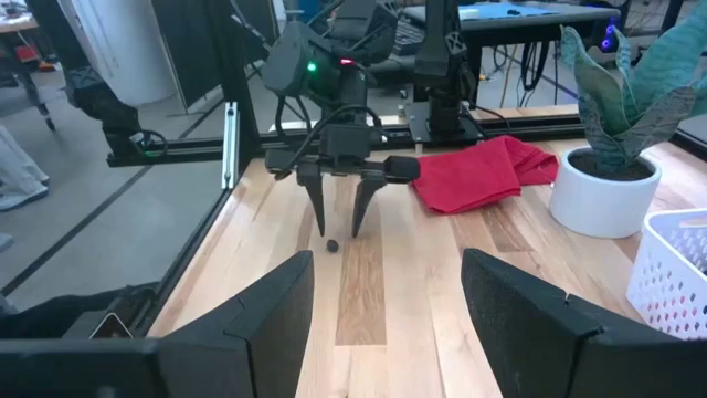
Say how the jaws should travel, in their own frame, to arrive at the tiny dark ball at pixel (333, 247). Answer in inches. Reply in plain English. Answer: Measured from the fingertips in the tool frame, the tiny dark ball at pixel (333, 247) lies 1.5 inches left, 5.8 inches down and 11.4 inches forward.
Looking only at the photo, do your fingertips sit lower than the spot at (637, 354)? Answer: No.
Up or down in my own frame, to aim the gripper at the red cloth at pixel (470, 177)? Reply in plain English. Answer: In the gripper's frame, the vertical direction toward the red cloth at pixel (470, 177) is down.
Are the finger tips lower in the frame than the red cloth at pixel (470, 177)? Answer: Yes.
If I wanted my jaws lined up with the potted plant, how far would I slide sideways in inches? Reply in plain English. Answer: The sideways correction needed to align the end effector with the potted plant is 10.7 inches right.
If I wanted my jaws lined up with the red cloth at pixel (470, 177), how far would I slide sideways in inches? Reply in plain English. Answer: The sideways correction needed to align the end effector with the red cloth is 6.0 inches right.
